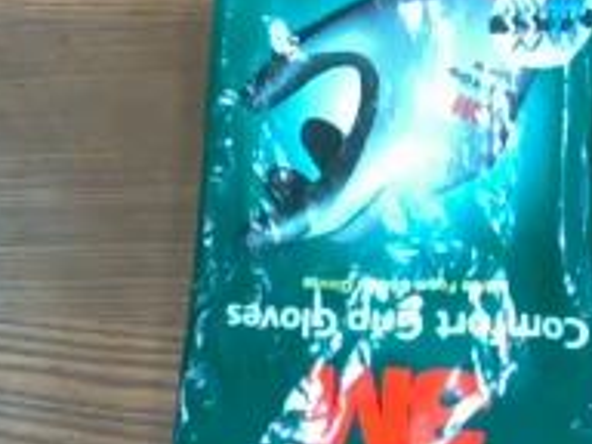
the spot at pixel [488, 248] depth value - 35.8 centimetres
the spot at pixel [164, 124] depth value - 38.8 centimetres
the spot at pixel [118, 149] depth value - 38.5 centimetres
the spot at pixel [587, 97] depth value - 37.0 centimetres
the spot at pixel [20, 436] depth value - 35.9 centimetres
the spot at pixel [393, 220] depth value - 36.2 centimetres
